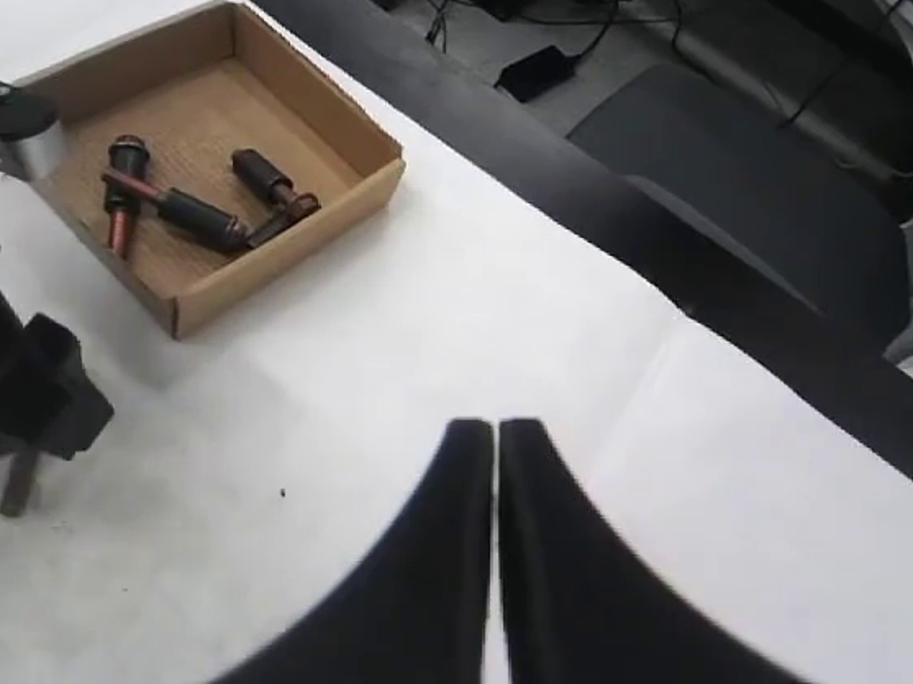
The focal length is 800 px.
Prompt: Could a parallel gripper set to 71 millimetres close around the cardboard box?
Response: No.

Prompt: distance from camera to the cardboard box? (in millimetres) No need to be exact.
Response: ~493 millimetres.

